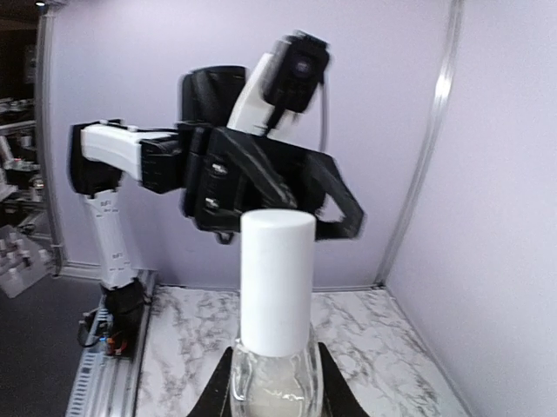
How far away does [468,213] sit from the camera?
0.61 metres

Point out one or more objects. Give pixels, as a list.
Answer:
- small polish bottle (277, 382)

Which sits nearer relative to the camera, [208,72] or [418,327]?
[208,72]

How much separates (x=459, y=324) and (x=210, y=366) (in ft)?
1.93

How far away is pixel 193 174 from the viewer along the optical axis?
19.9 centimetres

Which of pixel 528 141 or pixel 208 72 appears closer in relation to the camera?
pixel 208 72

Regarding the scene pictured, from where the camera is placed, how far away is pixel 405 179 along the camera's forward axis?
85.2 cm

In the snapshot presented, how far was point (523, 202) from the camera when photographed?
1.525ft

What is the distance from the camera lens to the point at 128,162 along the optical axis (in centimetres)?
31.1

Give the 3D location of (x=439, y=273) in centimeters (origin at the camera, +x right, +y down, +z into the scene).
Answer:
(44.4, 17.7, 68.7)

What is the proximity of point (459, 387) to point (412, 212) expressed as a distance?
1.678 ft

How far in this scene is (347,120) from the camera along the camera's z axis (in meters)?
0.74

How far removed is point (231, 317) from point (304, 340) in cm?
69.7

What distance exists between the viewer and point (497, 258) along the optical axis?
1.702 ft

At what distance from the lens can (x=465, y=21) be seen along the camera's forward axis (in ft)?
1.93

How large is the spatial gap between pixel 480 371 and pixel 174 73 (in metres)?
0.97

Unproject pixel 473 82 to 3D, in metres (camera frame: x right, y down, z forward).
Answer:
(0.510, -0.312, 0.592)

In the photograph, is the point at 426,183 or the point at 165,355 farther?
the point at 426,183
